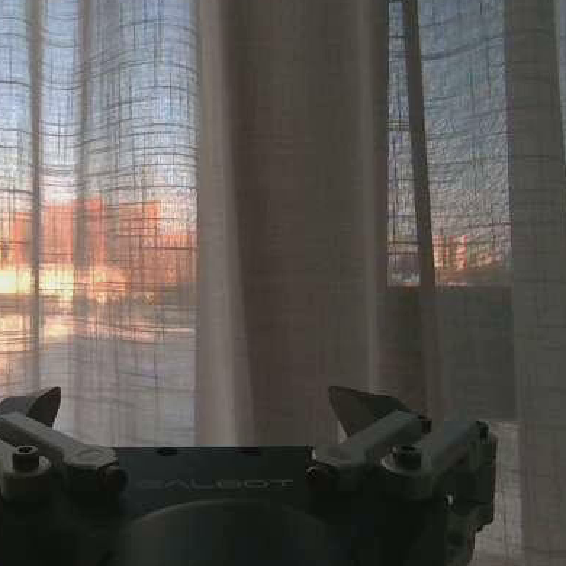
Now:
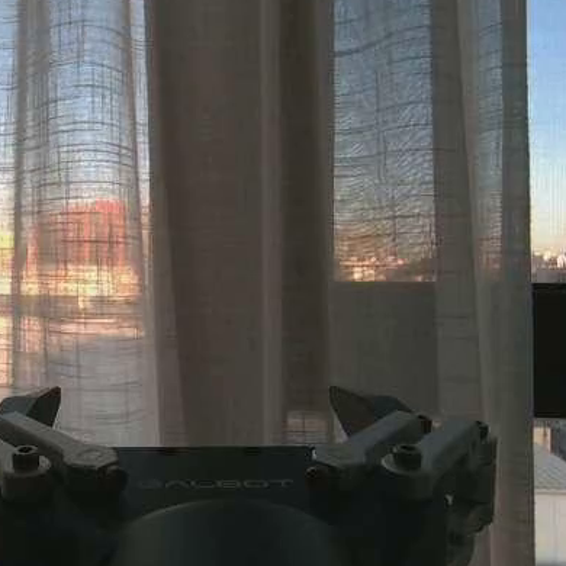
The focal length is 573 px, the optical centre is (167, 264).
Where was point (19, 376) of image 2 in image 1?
[84, 386]
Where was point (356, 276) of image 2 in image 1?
[452, 285]
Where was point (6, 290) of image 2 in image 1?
[68, 299]
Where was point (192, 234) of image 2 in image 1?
[273, 240]
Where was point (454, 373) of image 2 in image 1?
[552, 381]
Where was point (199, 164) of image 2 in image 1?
[282, 169]
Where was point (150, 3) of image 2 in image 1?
[226, 3]
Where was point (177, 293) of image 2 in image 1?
[256, 300]
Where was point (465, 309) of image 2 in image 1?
[562, 317]
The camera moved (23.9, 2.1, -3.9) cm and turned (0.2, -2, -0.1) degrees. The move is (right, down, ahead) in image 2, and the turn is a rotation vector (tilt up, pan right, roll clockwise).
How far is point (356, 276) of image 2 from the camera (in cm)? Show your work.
In image 1: (452, 285)
Lens distortion: small
With the camera's turn undone = (452, 285) rotated by (-0.2, 2, 0.1) degrees = (477, 288)
Shift in x = 477 - 356 = 121 px
Pixels from centre = 477 - 167 = 310 px
Depth = (focal length · move right - pixels from centre · move ahead) / shift = (573 · 23.9 - 310 · (-3.9)) / 121 = (13694.7 - (-1209)) / 121 = 14903.7 / 121 = 123.2 cm
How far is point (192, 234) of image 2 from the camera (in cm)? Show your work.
In image 1: (273, 240)
Lens distortion: small
With the camera's turn undone = (273, 240) rotated by (-0.2, 2, 0.1) degrees = (294, 242)
Shift in x = 294 - 192 = 102 px
Pixels from centre = 294 - 167 = 127 px
Depth = (focal length · move right - pixels from centre · move ahead) / shift = (573 · 23.9 - 127 · (-3.9)) / 102 = (13694.7 - (-495.3)) / 102 = 14190 / 102 = 139.1 cm
